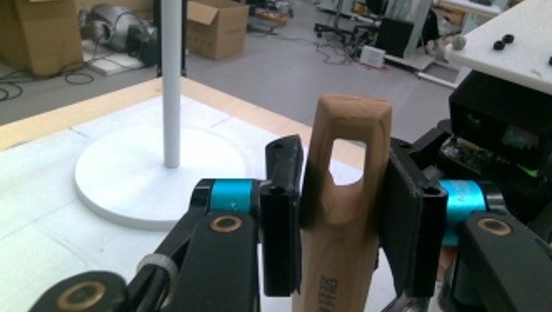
the spot at pixel (x=334, y=171) z distance from camera ... 52.6 cm
distance from camera to the spot at pixel (x=359, y=39) ... 346.5 cm
farther from viewpoint the wooden handle near (x=342, y=201) vs the spot at pixel (x=484, y=262) ... the wooden handle near (x=342, y=201)
true distance the wooden handle near (x=342, y=201) to the spot at pixel (x=27, y=179) ... 43.4 cm
the spot at pixel (x=122, y=77) depth from viewpoint ... 218.7 cm
camera-to-spot at pixel (x=244, y=94) distance ... 224.6 cm
3D distance between the spot at pixel (x=334, y=171) and the spot at pixel (x=359, y=39) ... 324.4 cm
the spot at pixel (x=429, y=284) to the spot at pixel (x=122, y=77) straight line ... 235.7 cm
